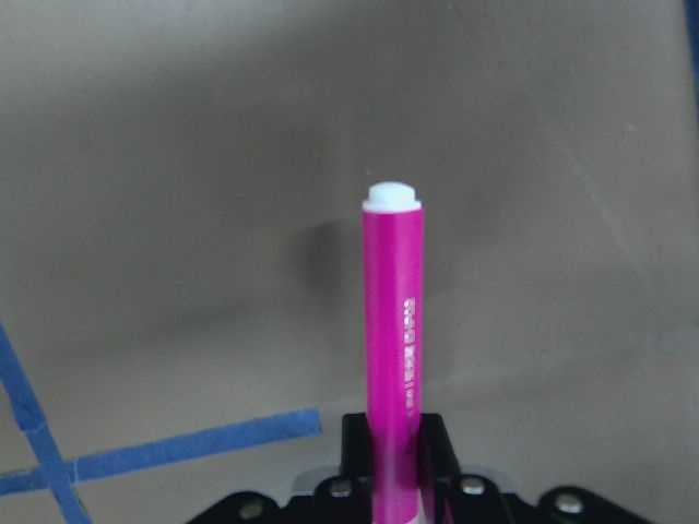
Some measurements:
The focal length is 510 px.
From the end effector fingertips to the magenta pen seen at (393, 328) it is 4.8 centimetres.
